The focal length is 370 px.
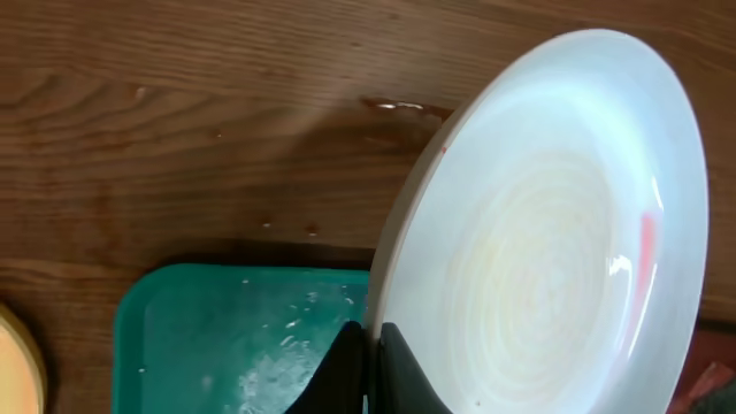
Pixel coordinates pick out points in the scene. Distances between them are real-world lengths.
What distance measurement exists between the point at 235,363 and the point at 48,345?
0.126m

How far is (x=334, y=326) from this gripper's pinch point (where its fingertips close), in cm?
20.7

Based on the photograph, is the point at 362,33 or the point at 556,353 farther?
the point at 362,33

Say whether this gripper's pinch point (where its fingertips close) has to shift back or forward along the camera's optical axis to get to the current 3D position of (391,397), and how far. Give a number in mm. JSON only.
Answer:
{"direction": "back", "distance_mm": 36}

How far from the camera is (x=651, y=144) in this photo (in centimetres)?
13.1

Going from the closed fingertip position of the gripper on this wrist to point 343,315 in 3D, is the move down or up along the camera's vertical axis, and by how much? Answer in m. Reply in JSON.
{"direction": "down", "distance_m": 0.050}

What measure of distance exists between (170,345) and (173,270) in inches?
2.30

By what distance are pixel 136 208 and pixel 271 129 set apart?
107mm

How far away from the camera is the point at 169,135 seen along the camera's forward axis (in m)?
0.250

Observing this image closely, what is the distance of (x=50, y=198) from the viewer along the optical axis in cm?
24.3

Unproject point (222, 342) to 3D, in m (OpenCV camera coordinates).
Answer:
(-0.110, 0.100, 0.278)

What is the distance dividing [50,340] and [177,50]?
0.220m

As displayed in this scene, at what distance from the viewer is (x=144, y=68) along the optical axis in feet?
0.789

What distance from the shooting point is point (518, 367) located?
132 mm

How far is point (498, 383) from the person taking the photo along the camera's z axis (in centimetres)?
12.9

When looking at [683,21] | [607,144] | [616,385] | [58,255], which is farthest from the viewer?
[683,21]

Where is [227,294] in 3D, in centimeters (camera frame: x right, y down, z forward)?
(-10.4, 6.3, 27.2)

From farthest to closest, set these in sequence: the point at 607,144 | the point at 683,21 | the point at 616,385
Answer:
the point at 683,21 → the point at 616,385 → the point at 607,144

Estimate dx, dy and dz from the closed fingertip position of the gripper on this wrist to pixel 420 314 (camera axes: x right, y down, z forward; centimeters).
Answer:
(1.5, -0.4, 1.0)

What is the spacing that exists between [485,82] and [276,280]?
0.218 metres

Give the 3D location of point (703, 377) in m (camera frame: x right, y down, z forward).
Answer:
(0.332, 0.168, 0.369)

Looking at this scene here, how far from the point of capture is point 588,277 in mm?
138

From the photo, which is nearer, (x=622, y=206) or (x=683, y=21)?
(x=622, y=206)

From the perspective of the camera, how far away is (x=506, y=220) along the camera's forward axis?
0.115 m

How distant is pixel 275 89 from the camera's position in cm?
25.8

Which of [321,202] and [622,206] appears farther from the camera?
[321,202]

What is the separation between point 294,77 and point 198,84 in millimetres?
64
